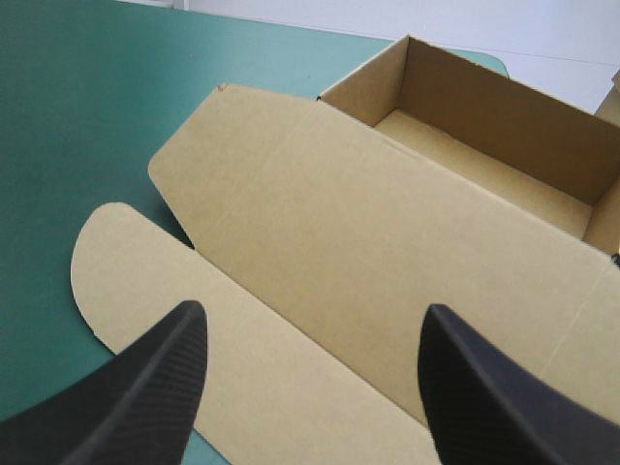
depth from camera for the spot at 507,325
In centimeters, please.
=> approximately 35.1 centimeters
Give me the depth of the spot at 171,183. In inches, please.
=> approximately 18.1 inches
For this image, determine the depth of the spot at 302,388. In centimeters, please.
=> approximately 35.9 centimeters
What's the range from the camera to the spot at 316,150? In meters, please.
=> approximately 0.442 meters
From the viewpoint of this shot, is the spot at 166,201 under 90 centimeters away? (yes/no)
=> yes
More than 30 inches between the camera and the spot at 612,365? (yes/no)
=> no
